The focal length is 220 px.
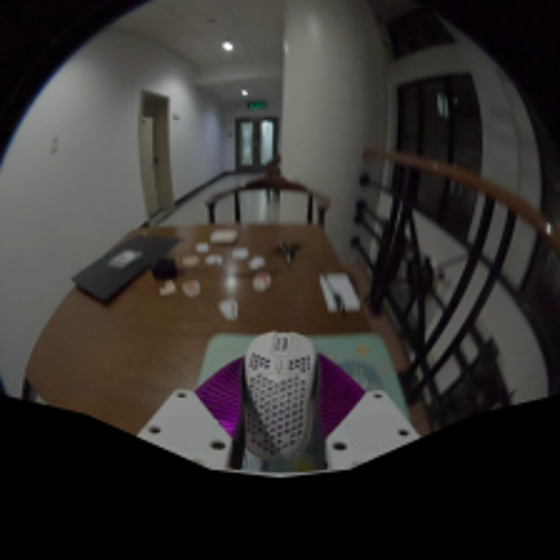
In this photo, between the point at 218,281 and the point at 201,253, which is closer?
the point at 218,281

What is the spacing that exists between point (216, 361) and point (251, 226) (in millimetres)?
502

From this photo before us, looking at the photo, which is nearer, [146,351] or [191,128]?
[146,351]

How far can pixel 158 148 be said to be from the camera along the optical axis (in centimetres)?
271.2

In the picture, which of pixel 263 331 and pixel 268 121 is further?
pixel 268 121

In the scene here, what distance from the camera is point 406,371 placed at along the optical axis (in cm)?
75.9

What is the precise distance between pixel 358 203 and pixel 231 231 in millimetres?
1129

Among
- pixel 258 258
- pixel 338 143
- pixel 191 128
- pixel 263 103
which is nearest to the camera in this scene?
pixel 258 258

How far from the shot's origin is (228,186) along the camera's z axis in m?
4.971

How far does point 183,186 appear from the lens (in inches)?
147.55

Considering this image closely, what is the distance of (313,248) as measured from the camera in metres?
0.569

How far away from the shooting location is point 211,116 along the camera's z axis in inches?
169.14

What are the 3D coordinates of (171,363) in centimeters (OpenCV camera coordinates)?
(-15.4, 11.9, 26.5)

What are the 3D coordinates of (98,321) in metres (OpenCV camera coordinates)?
(-0.356, 0.082, 0.308)

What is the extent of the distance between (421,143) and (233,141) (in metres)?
5.387

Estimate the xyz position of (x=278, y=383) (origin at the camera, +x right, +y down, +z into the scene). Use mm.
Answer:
(-1, 70, 136)

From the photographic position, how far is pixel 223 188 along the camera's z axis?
15.473 ft

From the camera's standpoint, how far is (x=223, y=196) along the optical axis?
1.100 m

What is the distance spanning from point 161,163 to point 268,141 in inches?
161.30

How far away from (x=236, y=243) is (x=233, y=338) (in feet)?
1.074

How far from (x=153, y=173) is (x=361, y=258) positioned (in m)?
3.409

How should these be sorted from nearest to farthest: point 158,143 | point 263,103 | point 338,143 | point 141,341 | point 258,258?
point 141,341
point 258,258
point 338,143
point 158,143
point 263,103

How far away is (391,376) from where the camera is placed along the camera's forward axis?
25.4 centimetres
